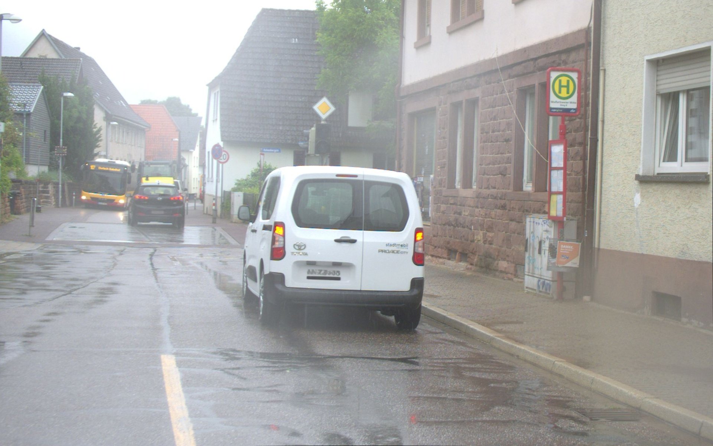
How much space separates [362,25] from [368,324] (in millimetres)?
38341

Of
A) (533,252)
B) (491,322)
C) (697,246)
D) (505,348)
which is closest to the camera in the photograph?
(505,348)

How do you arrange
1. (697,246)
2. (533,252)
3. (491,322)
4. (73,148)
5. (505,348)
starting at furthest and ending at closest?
(73,148)
(533,252)
(491,322)
(697,246)
(505,348)

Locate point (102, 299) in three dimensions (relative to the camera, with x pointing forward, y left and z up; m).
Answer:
(16.41, 3.25, -1.04)

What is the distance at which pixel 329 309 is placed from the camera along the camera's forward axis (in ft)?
44.1

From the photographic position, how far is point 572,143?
54.9ft

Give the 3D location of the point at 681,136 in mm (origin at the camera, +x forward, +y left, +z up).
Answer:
(15089, -3883, 960)

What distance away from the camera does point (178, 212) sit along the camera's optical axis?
41.0m

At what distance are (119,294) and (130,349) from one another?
18.2 ft

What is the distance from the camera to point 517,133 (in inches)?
813

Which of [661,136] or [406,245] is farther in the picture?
[661,136]

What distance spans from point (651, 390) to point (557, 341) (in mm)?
3214

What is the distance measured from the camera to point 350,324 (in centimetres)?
1361

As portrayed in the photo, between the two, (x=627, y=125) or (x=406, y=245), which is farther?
(x=627, y=125)

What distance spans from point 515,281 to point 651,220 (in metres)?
5.43

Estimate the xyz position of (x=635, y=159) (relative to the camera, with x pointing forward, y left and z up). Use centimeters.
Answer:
(1564, -346, 72)

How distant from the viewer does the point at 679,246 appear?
46.9ft

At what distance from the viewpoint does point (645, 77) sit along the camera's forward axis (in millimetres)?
15504

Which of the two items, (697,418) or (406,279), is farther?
(406,279)

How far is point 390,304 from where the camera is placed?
13501 millimetres

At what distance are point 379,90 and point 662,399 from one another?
46.9 m

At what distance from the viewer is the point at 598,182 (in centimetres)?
1699

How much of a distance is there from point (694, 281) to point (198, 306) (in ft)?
20.0
